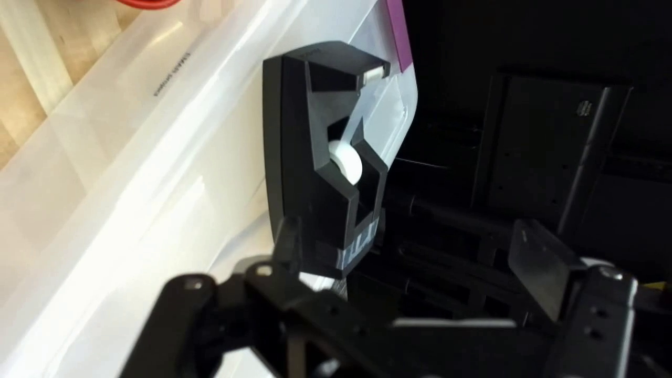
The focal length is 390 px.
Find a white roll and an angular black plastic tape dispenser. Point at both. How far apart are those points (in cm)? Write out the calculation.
White roll: pixel (344, 155), depth ≈ 25.9 cm
Angular black plastic tape dispenser: pixel (316, 77), depth ≈ 22.0 cm
Difference in the image plane ≈ 4.4 cm
Depth difference = 25.9 - 22.0 = 3.9 cm
Straight-line distance = √(difference in the image plane² + depth difference²) = √(4.4² + 3.9²) = 5.9 cm
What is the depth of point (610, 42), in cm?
56.8
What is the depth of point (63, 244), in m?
0.18
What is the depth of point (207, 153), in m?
0.23
